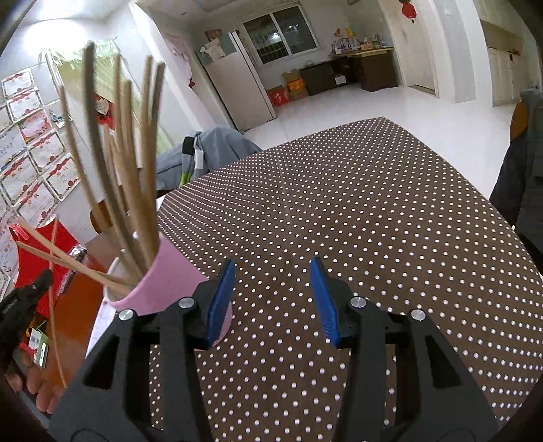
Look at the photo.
[request] pixel 265,84 further from lens than pixel 351,59
Write 1 for yes and 0 for no.
[reply] 1
[request] Range to pixel 175,317, in metres?
[reply] 0.07 m
[request] How much farther than pixel 342,240 is pixel 349,52 from the camera, in metres?
[reply] 2.67 m
[request] Work out which of pixel 324,377 and pixel 398,114 is closer to the camera.
[reply] pixel 324,377
[request] Work out how far pixel 351,59 is from pixel 265,84. Measure in metres.
[reply] 1.88 m
